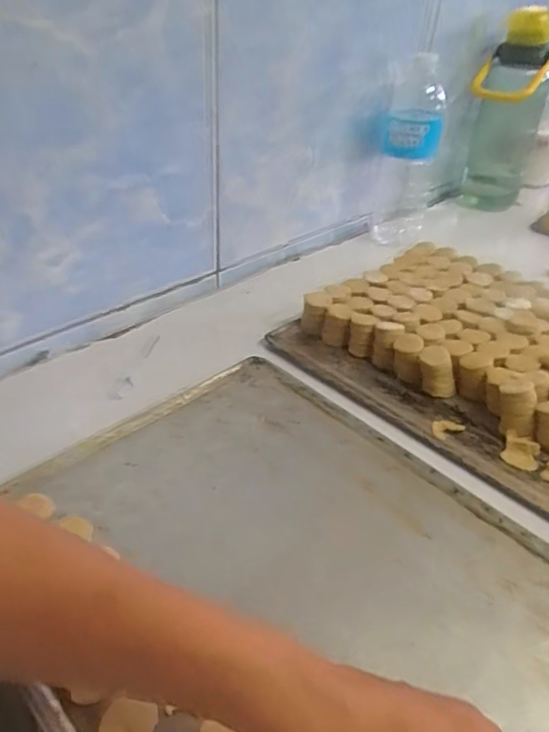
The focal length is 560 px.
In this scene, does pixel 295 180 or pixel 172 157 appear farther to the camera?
pixel 295 180

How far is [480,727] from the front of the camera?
219 millimetres

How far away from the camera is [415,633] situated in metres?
0.37

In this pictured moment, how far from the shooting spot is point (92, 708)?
32.5 centimetres

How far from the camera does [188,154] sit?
0.64 m

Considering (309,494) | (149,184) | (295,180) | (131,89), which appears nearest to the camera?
(309,494)

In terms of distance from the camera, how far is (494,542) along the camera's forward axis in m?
0.42

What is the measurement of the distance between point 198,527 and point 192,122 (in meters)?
0.43

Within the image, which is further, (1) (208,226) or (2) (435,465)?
(1) (208,226)

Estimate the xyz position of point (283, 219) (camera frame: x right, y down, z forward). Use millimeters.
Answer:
(13, -204, 791)

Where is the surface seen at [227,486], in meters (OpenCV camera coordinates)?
(-0.040, 0.102, 0.475)

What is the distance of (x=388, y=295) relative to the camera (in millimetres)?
665

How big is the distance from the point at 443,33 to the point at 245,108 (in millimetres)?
430

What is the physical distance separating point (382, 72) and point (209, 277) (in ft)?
1.26

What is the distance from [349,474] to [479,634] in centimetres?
16.1

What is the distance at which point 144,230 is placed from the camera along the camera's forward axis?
24.70 inches

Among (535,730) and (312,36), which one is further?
(312,36)

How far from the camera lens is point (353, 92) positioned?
792mm

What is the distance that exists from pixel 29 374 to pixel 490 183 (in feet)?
2.83

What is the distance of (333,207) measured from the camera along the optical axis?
2.820 feet

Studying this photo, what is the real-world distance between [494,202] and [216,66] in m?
0.64

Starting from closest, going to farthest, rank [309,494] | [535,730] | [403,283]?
[535,730], [309,494], [403,283]

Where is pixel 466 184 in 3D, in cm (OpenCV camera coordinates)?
(35.1, -33.0, 103.2)
